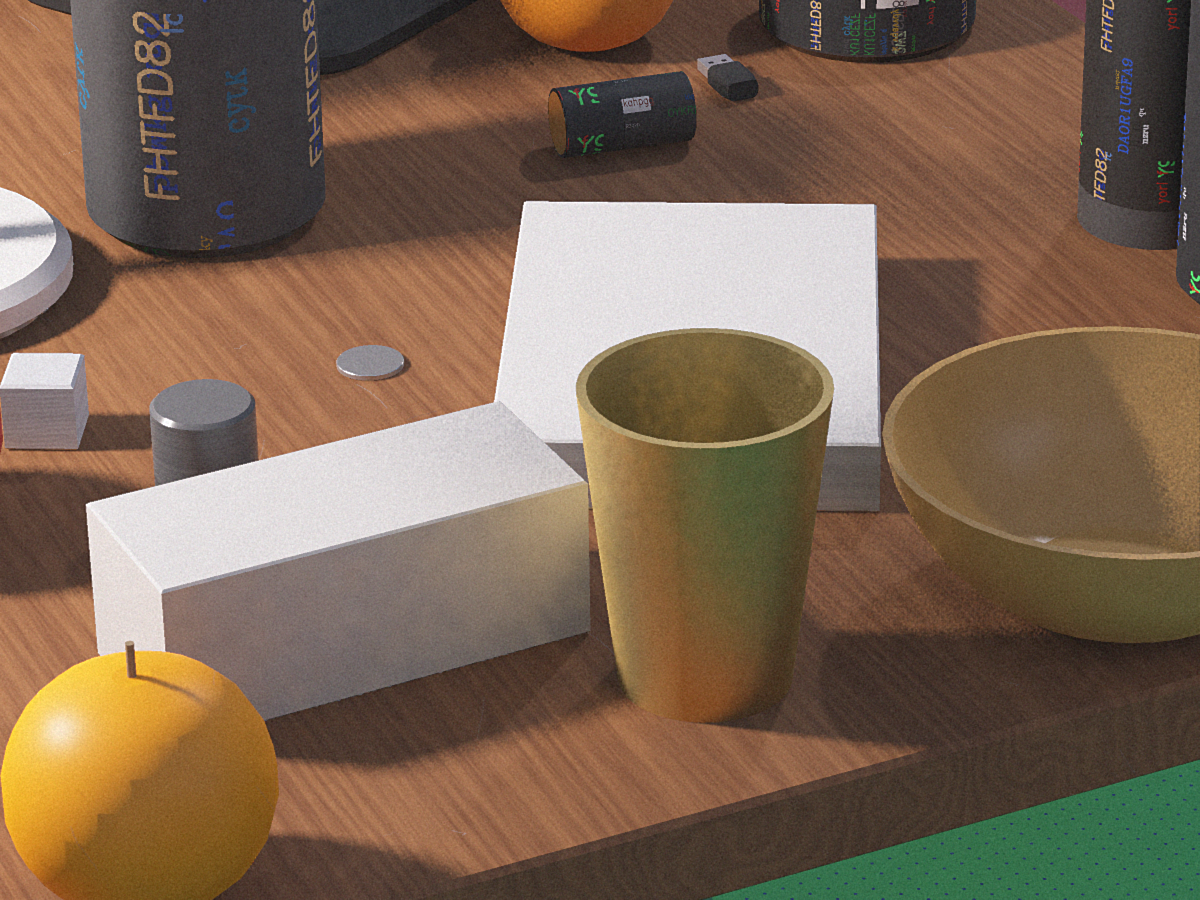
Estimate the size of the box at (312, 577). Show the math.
True size ≈ 14.9 cm
Opposite edges: (96, 631), (587, 509)
Apparent size = √((587 - 96)² + (631 - 509)²) = 506 px
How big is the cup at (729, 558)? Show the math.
True size ≈ 11.3 cm
Opposite edges: (695, 328), (752, 714)
Apparent size = √((752 - 695)² + (714 - 328)²) = 390 px
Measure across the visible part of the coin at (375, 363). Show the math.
True size ≈ 2.2 cm
Opposite edges: (336, 363), (403, 363)
Apparent size = 403 - 336 = 67 px
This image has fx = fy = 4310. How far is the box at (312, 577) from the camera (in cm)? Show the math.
Depth = focal length × true size / apparent size = 4310 × 14.9 / 506 = 126.9 cm
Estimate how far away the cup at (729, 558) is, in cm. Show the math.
Depth = focal length × true size / apparent size = 4310 × 11.3 / 390 = 124.9 cm
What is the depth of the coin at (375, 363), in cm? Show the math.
Depth = focal length × true size / apparent size = 4310 × 2.2 / 67 = 141.5 cm
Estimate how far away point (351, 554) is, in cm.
123.8
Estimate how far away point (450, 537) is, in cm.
125.2
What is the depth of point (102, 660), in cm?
115.3
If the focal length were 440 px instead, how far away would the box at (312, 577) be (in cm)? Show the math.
Depth = focal length × true size / apparent size = 440 × 14.9 / 506 = 13.0 cm
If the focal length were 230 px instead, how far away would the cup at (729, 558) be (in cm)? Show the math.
Depth = focal length × true size / apparent size = 230 × 11.3 / 390 = 6.7 cm
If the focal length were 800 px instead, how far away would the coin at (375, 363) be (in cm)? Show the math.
Depth = focal length × true size / apparent size = 800 × 2.2 / 67 = 26.3 cm
